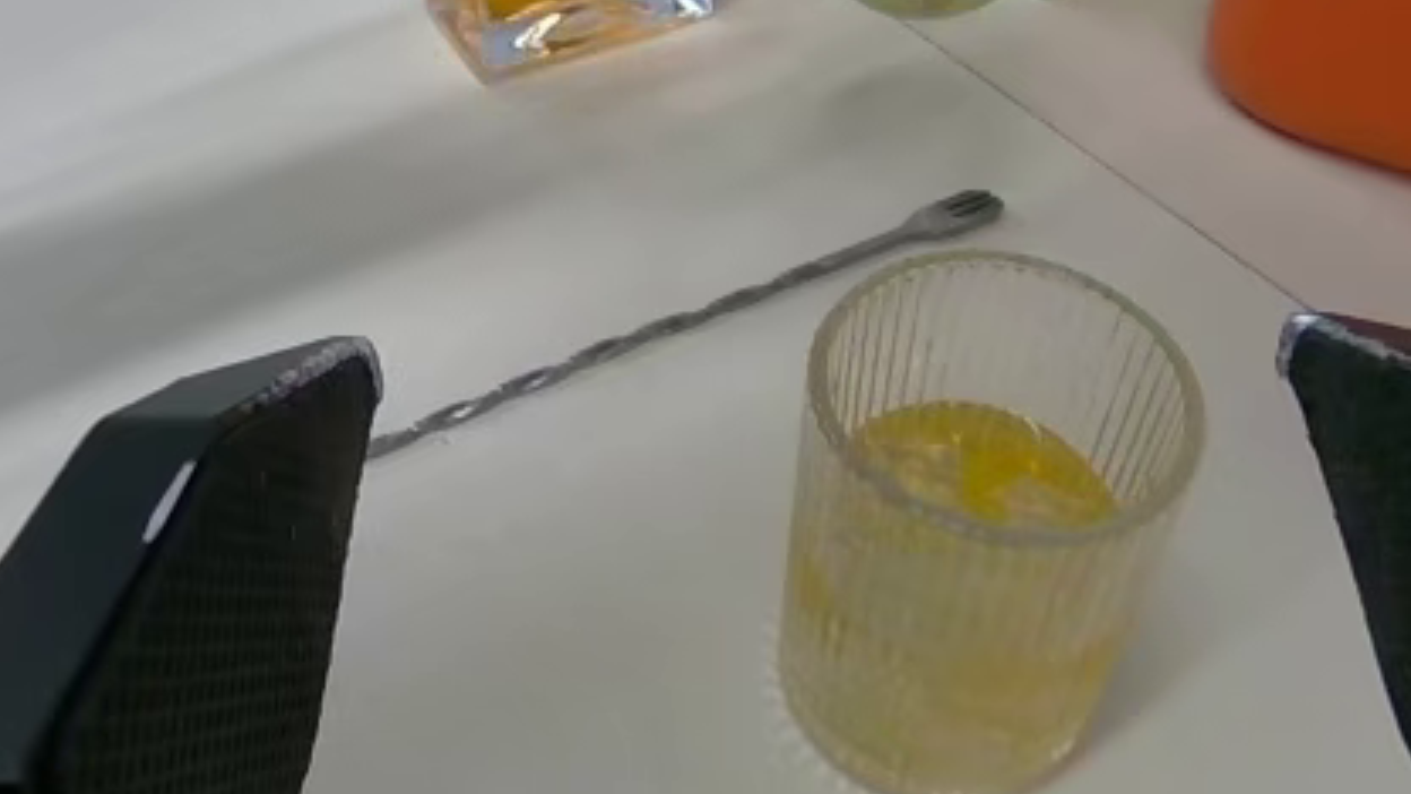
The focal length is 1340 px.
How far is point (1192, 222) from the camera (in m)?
0.405
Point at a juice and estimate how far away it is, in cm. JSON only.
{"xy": [951, 656], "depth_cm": 23.3}
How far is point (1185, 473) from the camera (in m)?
0.222
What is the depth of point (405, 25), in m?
0.471
